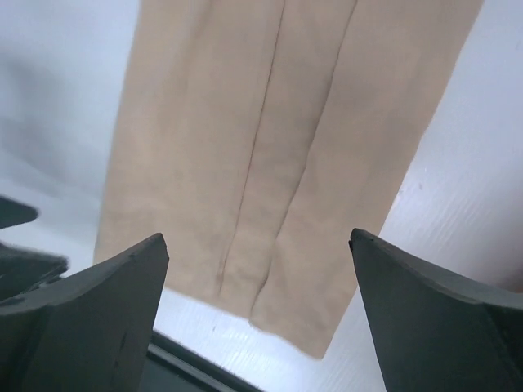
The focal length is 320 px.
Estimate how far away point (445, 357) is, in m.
0.074
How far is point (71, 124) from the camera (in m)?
0.315
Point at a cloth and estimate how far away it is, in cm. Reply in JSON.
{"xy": [274, 118], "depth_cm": 28.2}
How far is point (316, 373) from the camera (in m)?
0.333
